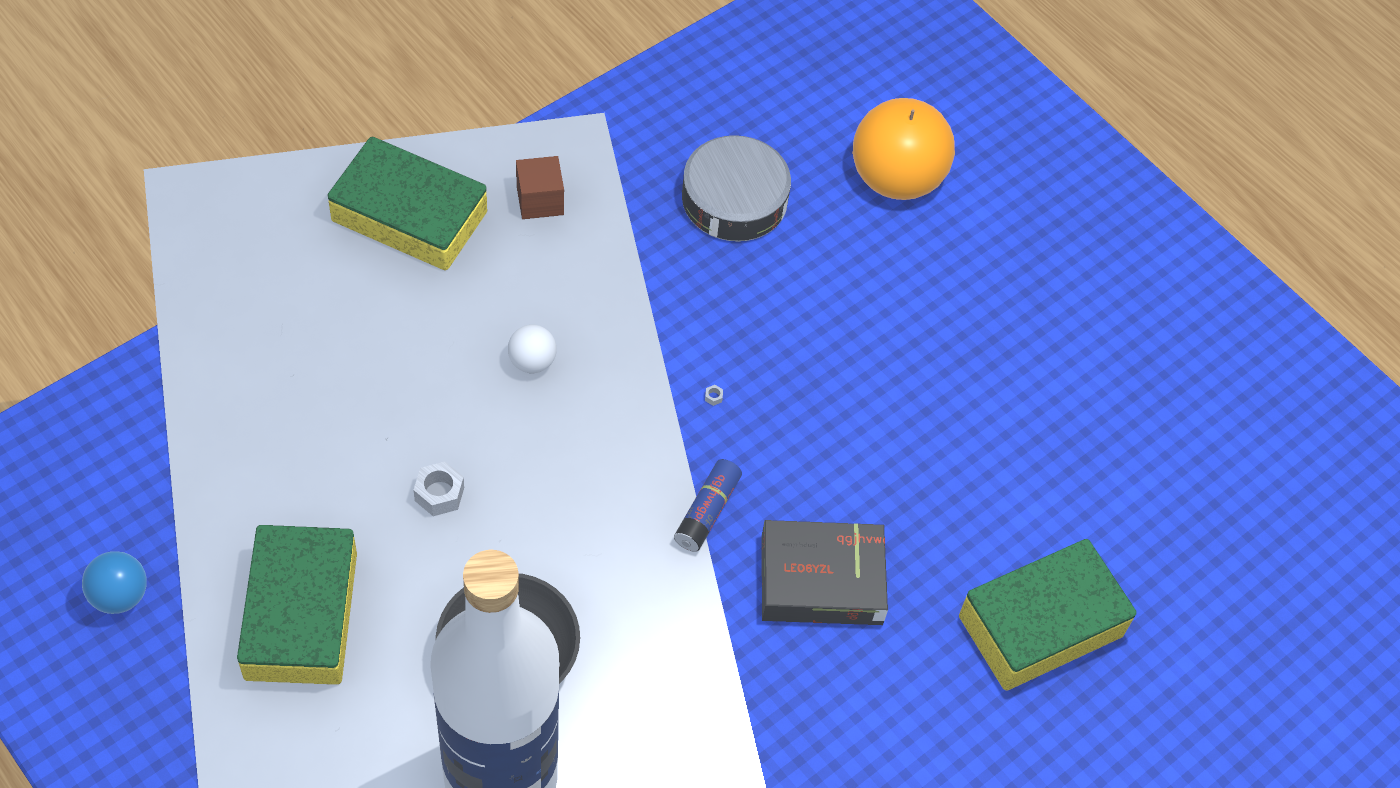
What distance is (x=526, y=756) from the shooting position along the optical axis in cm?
123.2

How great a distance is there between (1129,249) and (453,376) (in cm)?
55.1

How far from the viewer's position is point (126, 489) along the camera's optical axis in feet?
4.73

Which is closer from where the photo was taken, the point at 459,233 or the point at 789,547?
the point at 789,547

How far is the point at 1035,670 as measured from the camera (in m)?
1.40

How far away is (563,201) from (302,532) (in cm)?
35.2

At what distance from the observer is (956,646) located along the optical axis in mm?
1421

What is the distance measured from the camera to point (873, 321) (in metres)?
1.56

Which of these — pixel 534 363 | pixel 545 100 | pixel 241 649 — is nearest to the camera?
pixel 241 649

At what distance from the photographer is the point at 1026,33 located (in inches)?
100.20

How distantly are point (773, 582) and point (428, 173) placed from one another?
431mm

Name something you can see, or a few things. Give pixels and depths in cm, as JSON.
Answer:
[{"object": "box", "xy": [824, 572], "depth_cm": 141.6}, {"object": "bottle", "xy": [496, 685], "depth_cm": 115.4}]

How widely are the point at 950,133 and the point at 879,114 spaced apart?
5.9 centimetres

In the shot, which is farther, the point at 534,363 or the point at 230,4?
the point at 230,4

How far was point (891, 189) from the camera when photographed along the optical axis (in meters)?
1.59

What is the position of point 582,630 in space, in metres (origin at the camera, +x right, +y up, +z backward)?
(-0.082, -0.166, -1.407)

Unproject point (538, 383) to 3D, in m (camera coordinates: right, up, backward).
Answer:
(-0.121, 0.008, -1.511)

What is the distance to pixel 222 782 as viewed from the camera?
52.46 inches
